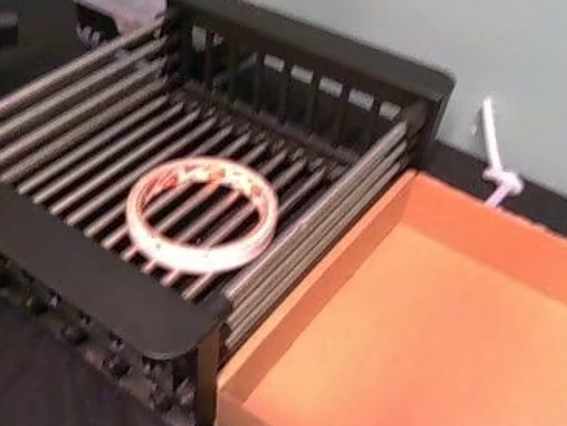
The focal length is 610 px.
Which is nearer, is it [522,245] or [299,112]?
[522,245]

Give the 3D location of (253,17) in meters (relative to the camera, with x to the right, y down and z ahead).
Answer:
(-0.021, -0.130, 0.427)

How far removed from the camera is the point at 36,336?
0.319 metres

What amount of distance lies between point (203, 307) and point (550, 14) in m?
0.307

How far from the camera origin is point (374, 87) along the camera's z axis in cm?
39.1

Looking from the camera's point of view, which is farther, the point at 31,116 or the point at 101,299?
the point at 31,116

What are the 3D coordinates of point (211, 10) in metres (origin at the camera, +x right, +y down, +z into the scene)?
(-0.050, -0.138, 0.433)

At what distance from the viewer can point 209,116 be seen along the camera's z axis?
47.0 cm

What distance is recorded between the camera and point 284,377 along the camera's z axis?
315 millimetres

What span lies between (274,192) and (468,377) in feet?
0.553

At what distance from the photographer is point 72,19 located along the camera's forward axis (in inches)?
23.59

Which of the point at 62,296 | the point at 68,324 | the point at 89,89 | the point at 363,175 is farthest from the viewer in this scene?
the point at 89,89

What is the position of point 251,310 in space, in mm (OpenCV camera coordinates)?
(-15, 46, 282)

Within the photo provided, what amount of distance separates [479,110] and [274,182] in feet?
0.549

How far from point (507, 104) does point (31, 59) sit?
394 millimetres

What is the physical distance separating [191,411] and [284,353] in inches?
2.87

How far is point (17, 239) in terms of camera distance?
257 millimetres

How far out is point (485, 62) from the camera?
45.6cm

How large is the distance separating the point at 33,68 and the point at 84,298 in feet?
1.189

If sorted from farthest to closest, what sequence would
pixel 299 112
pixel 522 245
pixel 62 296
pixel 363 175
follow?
pixel 299 112
pixel 522 245
pixel 363 175
pixel 62 296

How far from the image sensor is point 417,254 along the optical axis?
0.394 metres

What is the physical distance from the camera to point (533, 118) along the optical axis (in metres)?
0.454

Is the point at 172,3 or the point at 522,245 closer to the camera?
the point at 522,245
